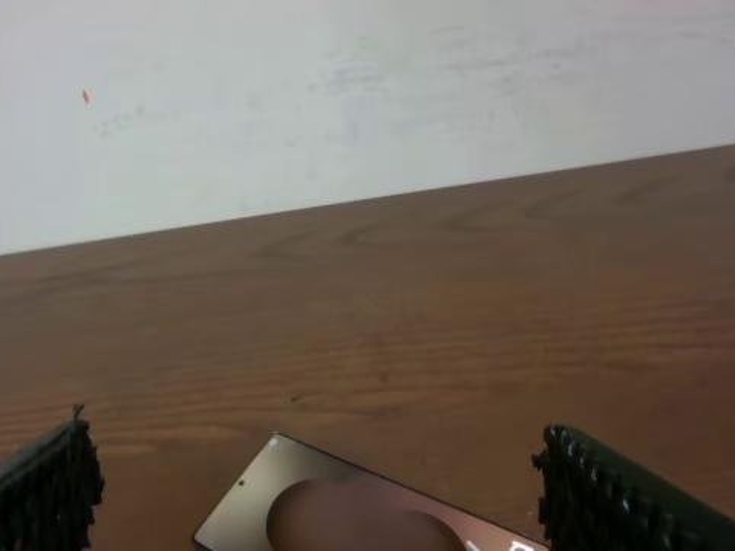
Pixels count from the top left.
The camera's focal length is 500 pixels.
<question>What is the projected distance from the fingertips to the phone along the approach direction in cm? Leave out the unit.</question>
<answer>13.6</answer>
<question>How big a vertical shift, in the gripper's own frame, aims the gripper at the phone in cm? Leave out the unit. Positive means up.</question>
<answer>-15.0</answer>
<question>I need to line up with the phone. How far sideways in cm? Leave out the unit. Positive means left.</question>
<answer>+2.4</answer>
